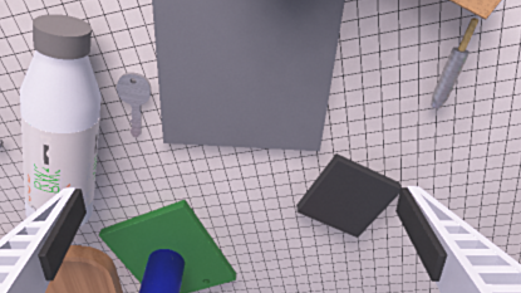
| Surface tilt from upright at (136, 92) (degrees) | 90 |
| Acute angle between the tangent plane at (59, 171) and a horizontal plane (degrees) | 19 |
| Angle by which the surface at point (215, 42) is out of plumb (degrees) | 90 |
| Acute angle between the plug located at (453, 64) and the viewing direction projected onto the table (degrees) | 9 |
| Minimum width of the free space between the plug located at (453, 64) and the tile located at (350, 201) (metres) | 0.059 |
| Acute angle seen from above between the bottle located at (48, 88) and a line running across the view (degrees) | 74 |
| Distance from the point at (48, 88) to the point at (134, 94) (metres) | 0.056 |
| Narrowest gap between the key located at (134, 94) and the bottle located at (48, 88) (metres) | 0.011 |
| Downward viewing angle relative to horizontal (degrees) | 57 |
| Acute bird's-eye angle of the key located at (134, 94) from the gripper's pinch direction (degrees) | 83 |
